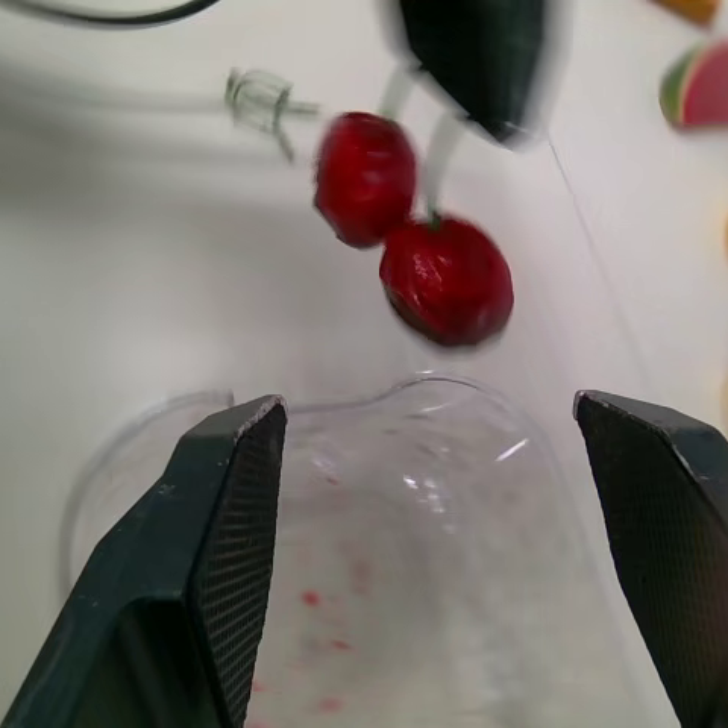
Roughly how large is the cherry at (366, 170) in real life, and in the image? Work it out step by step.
Physical span: about 2.8 cm
Edge pixels: (358, 246), (373, 116)
Span in the image = sqrt((373 - 358)^2 + (246 - 116)^2) = 131 px
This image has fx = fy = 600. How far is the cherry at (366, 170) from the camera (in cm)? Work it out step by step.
Distance from the camera = focal length * physical span / span in the image = 600 * 2.8 / 131 = 12.8 cm
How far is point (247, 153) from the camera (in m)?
0.30
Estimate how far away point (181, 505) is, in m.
0.07
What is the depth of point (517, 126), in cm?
9.9
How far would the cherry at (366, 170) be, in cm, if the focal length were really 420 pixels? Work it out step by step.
Distance from the camera = focal length * physical span / span in the image = 420 * 2.8 / 131 = 9.0 cm
